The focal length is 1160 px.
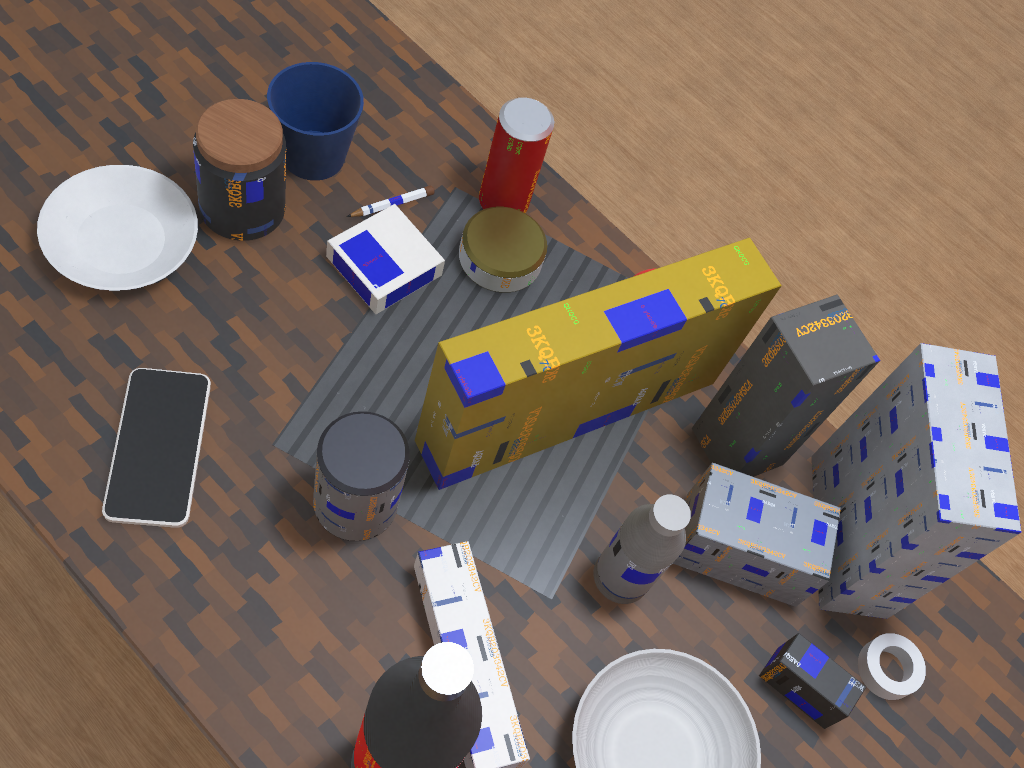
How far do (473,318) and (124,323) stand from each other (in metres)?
0.325

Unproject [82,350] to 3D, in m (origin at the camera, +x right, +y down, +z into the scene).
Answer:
(-0.386, -0.030, 1.043)

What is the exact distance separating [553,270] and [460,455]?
0.894ft

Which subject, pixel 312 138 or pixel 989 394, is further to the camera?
pixel 312 138

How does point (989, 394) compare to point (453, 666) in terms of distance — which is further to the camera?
point (989, 394)

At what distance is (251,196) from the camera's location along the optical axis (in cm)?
106.4

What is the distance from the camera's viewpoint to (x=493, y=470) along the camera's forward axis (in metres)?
1.059

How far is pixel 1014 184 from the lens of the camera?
2281mm

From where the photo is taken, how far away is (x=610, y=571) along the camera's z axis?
3.230 ft

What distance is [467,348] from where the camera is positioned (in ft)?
2.968

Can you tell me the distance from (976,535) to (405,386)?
508 millimetres

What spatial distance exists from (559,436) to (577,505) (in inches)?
2.56

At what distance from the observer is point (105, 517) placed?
0.969 metres

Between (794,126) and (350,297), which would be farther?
(794,126)

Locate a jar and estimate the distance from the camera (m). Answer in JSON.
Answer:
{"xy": [240, 169], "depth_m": 1.032}

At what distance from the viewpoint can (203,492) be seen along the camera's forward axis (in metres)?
1.001

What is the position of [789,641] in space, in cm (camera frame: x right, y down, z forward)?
(23.8, 22.1, 99.4)

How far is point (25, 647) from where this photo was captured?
1.544 meters
